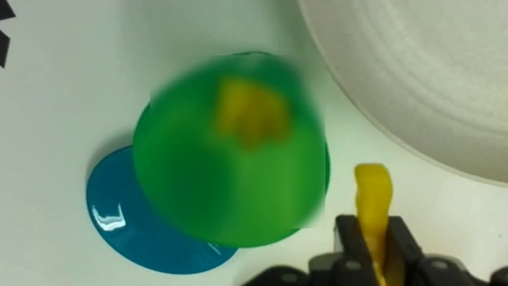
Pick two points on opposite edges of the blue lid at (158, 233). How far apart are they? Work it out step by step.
Actual size ≈ 9.2 cm
Edges: (93, 169), (198, 272)
Size in the image = √((198 - 93)² + (272 - 169)²) = 147 px
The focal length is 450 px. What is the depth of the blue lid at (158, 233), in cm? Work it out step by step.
Distance from the camera = focal length · actual size / size in the image = 450 · 9.2 / 147 = 28.2 cm
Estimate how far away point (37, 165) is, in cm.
27.9
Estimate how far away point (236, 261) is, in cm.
30.7
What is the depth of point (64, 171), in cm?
27.9
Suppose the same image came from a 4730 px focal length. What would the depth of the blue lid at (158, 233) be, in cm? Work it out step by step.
Distance from the camera = focal length · actual size / size in the image = 4730 · 9.2 / 147 = 296.0 cm
